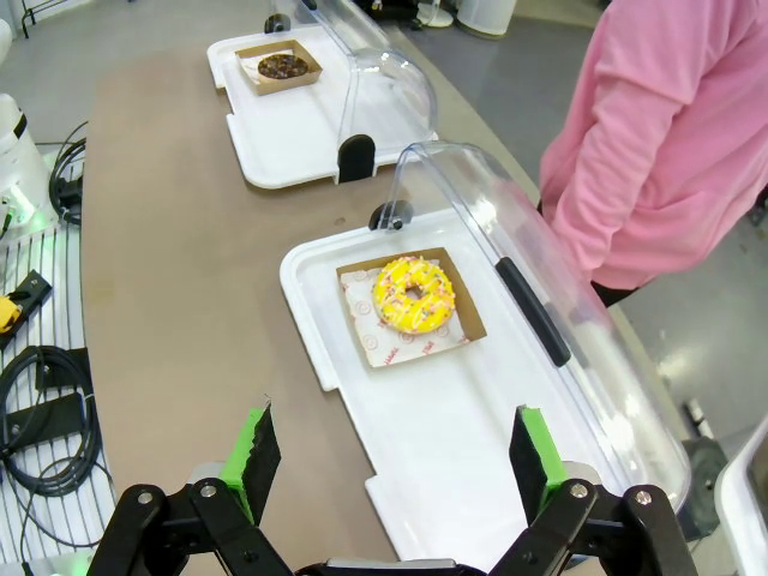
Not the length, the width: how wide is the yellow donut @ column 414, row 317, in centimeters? 9.4 centimeters wide.
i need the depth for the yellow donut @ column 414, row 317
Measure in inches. Roughly 18.9 inches from the viewpoint.
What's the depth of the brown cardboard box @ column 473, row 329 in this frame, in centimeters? Around 49.2 centimeters.
